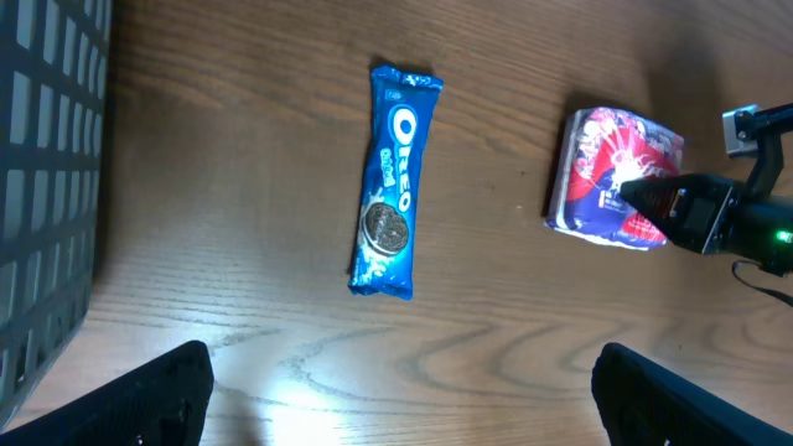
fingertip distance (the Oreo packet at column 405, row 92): 29 centimeters
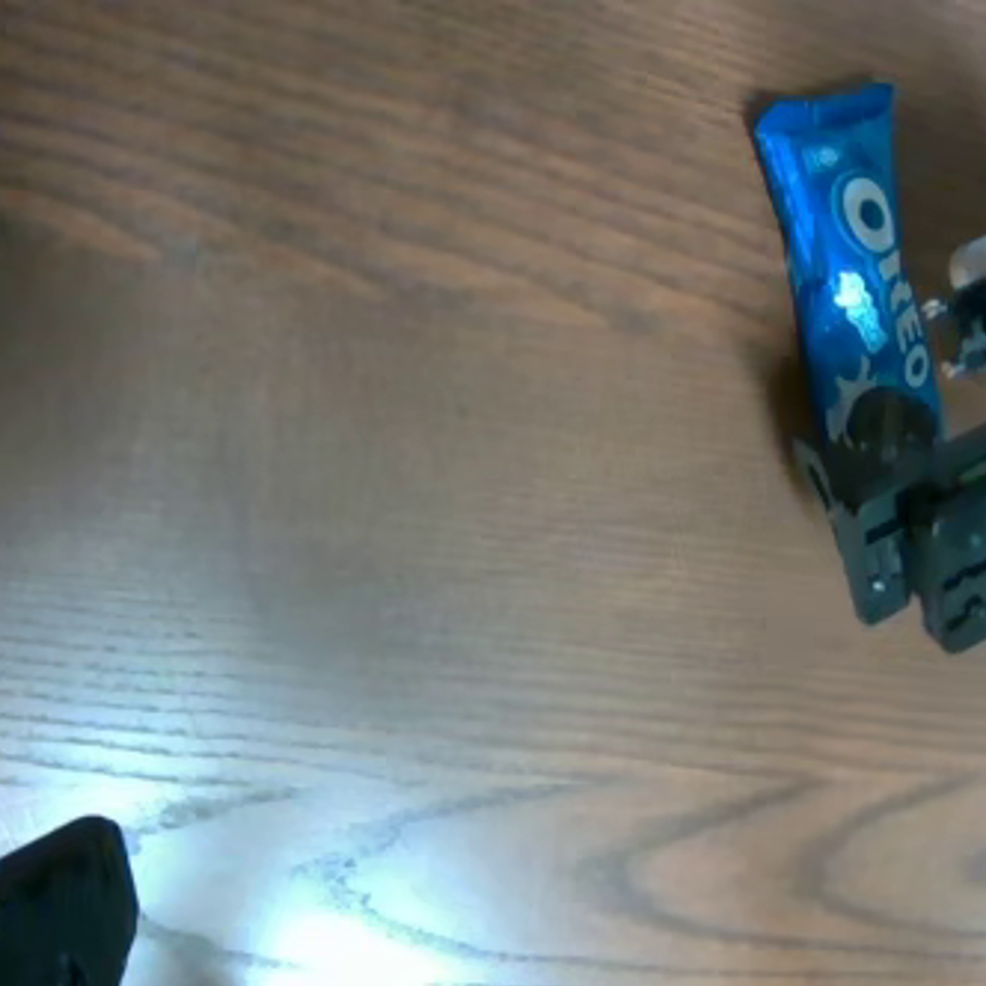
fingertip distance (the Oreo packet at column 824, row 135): 35 centimeters
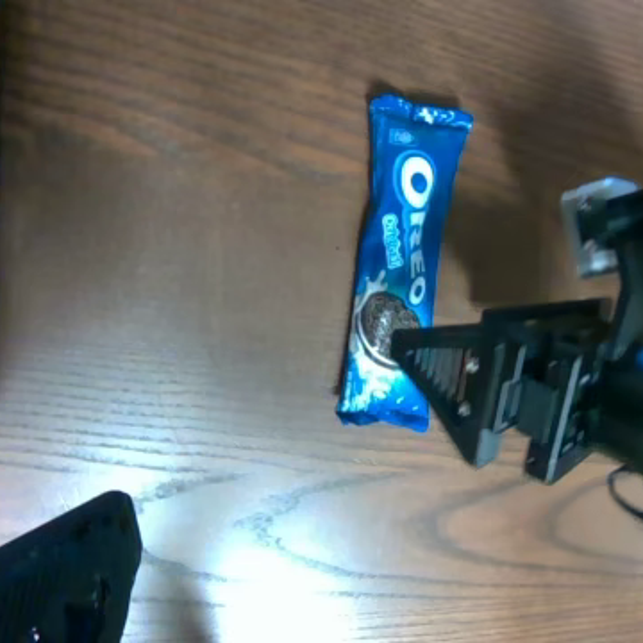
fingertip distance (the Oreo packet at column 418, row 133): 29 centimeters
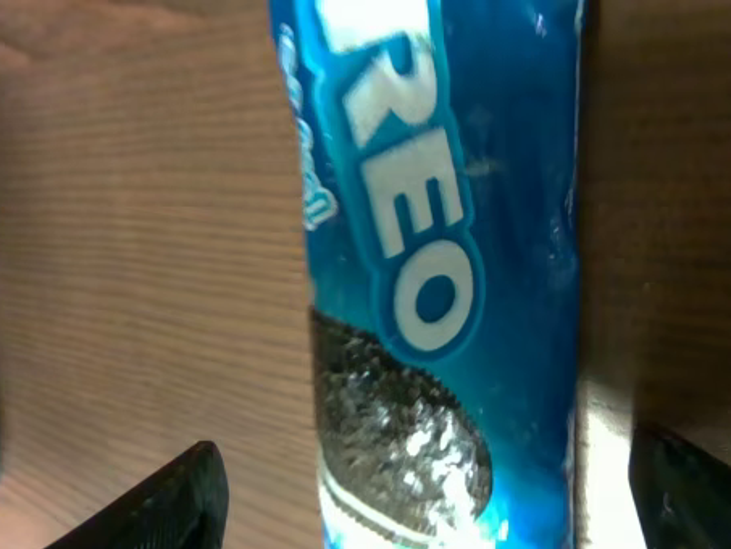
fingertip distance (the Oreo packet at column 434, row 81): 7 centimeters
